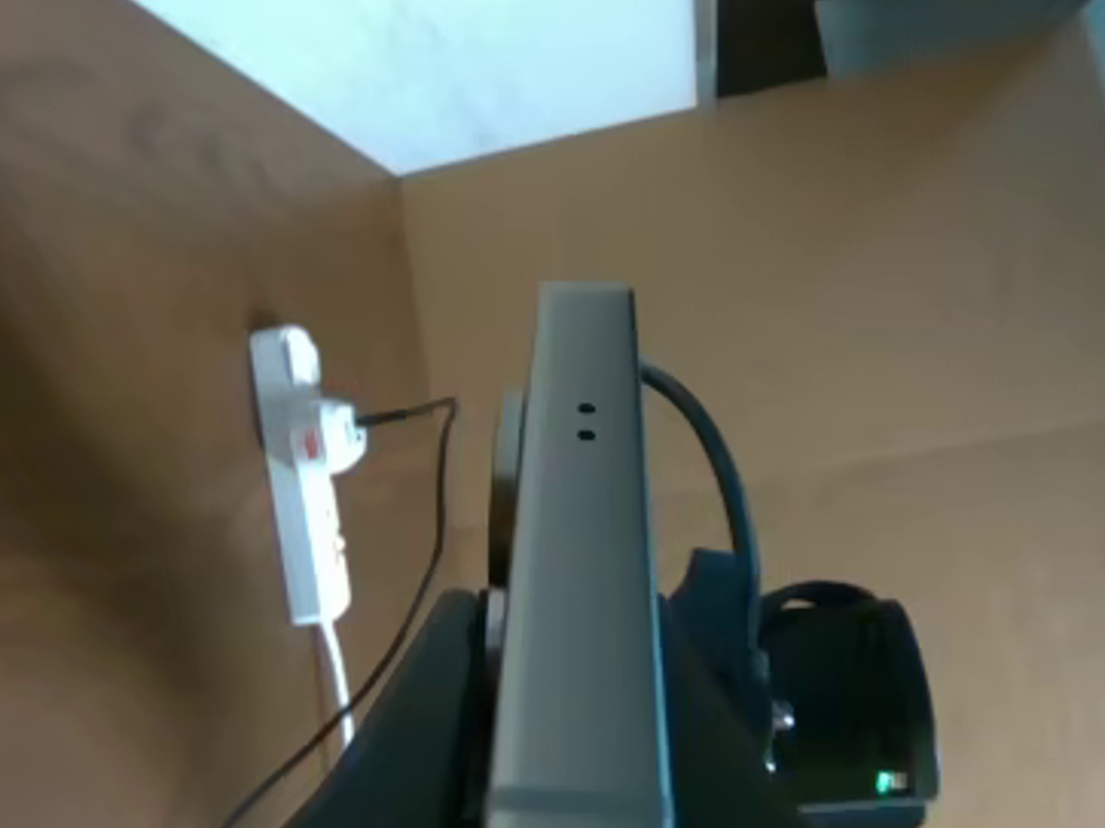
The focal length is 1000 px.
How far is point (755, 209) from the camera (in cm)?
107.0
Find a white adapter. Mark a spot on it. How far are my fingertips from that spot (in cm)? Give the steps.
Where the fingertips would meet: at (550, 646), depth ≈ 9.5 cm
White adapter: at (312, 435), depth ≈ 66.8 cm
Ahead = object depth - fingertip depth = 66.8 - 9.5 = 57.3 cm
Right of the fingertips ≈ -16.6 cm
Down from the fingertips ≈ 6.1 cm
Distance = sqrt(ahead^2 + right^2 + down^2) = sqrt(57.3^2 + (-16.6)^2 + 6.1^2) = 60.0 cm
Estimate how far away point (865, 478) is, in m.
1.02
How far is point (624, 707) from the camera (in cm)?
7.1
